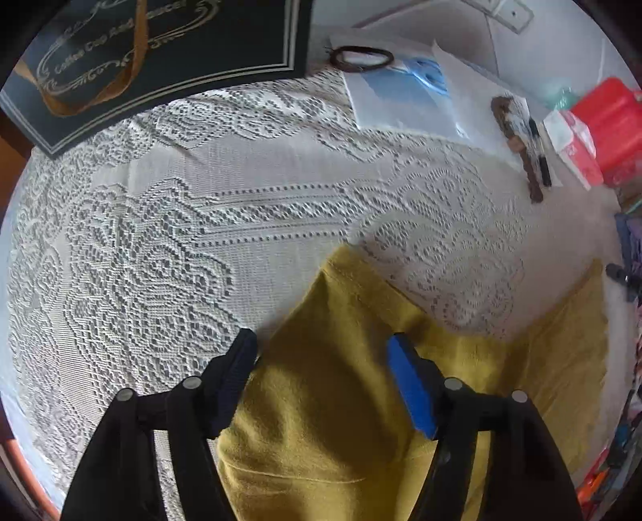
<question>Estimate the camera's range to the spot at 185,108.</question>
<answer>Approx. 0.149 meters</answer>
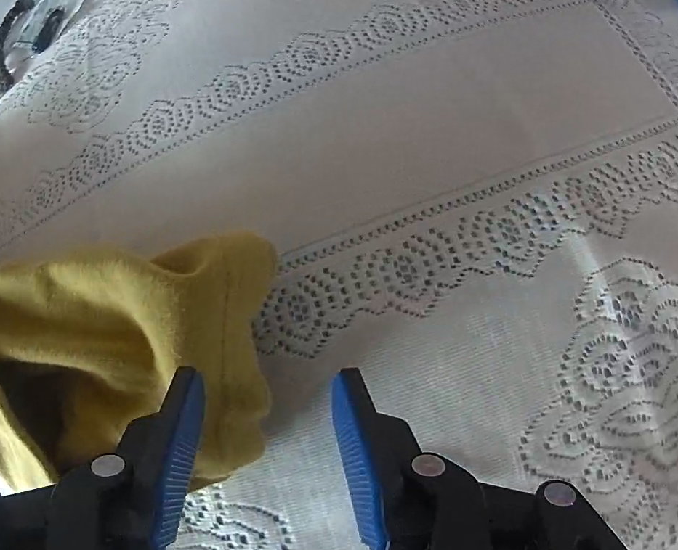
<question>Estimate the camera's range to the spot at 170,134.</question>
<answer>Approx. 0.227 meters</answer>
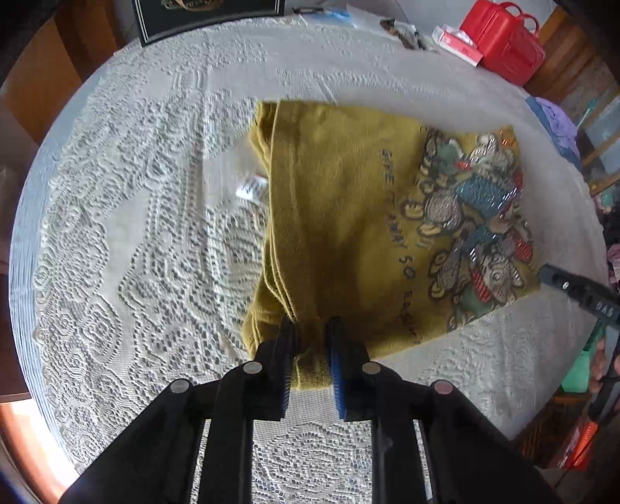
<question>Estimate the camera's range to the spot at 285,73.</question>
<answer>Approx. 0.210 meters</answer>
